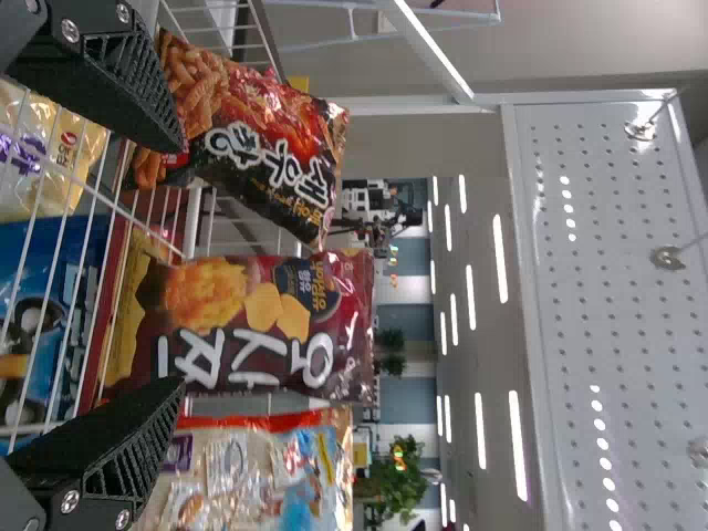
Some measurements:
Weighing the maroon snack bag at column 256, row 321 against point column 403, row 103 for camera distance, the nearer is the maroon snack bag at column 256, row 321.
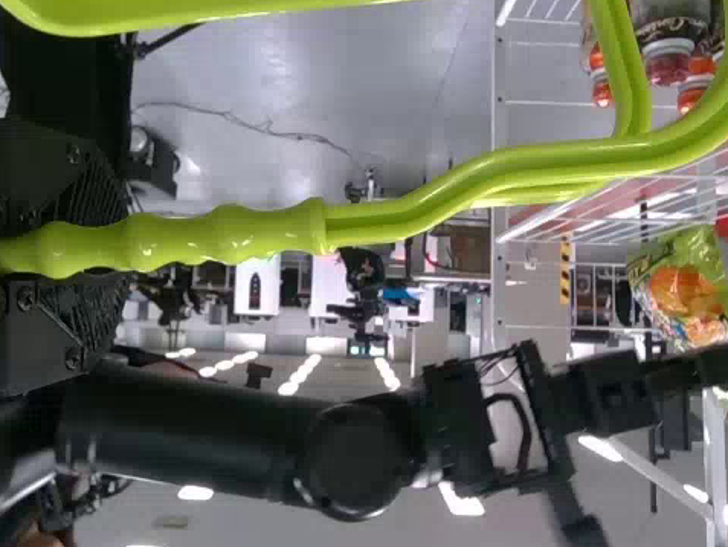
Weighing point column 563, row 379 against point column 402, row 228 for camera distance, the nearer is point column 402, row 228.
